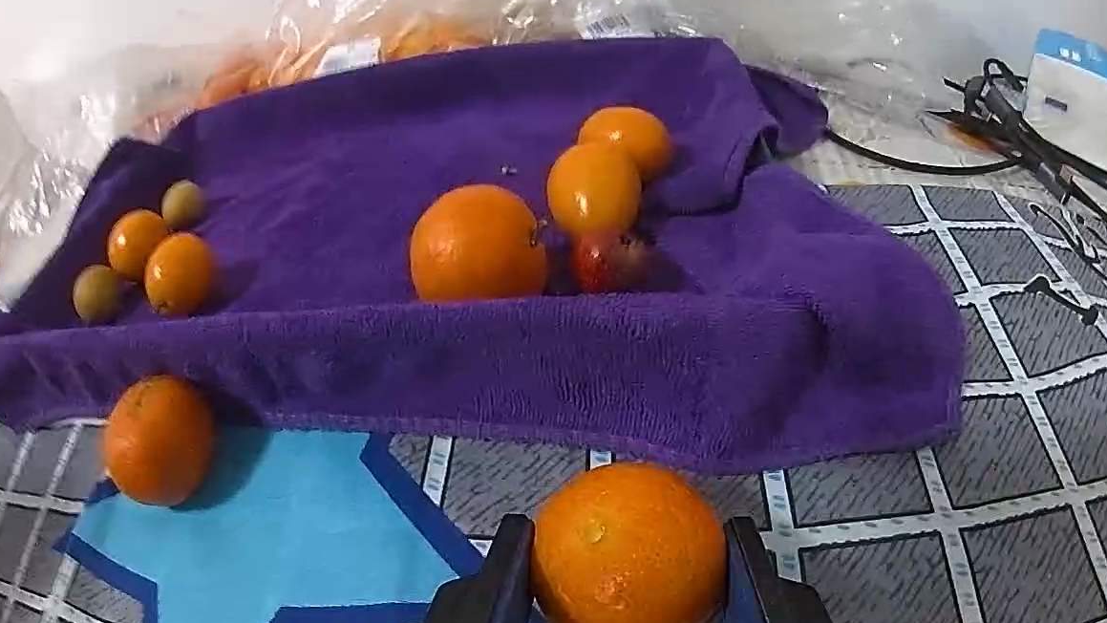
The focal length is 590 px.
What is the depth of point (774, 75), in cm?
25.2
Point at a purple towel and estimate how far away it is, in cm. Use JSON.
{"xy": [788, 333], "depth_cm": 12.7}
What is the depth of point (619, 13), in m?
0.279
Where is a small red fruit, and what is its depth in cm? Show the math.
Position in the image: (607, 260)
Edges: (572, 261), (647, 261)
Span in pixels = 647 - 572 = 75 px
Real span ≈ 2.1 cm
Depth = focal length * real span / span in pixels = 590 * 2.1 / 75 = 16.5 cm
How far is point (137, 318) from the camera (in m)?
0.187
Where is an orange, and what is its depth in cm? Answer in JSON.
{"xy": [628, 553], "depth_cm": 9.9}
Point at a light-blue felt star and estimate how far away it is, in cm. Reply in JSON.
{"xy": [306, 532], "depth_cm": 13.4}
